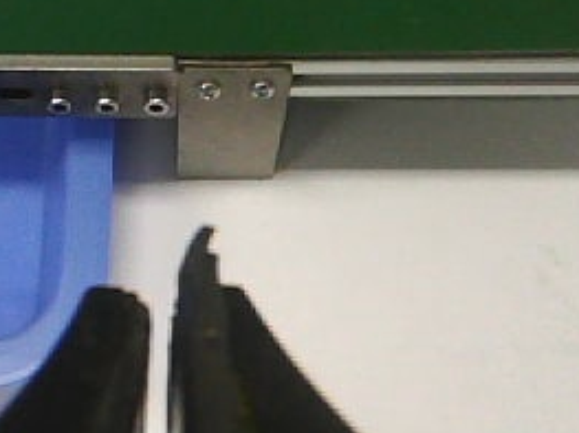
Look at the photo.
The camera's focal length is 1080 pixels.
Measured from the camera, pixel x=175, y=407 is 10 cm away.
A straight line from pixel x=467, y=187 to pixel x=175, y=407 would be 29 cm long.
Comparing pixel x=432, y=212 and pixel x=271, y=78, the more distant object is pixel x=432, y=212.
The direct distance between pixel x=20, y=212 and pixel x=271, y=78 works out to 10 cm.
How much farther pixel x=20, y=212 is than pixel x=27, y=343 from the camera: 5 cm.
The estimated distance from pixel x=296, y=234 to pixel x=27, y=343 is 10 cm.
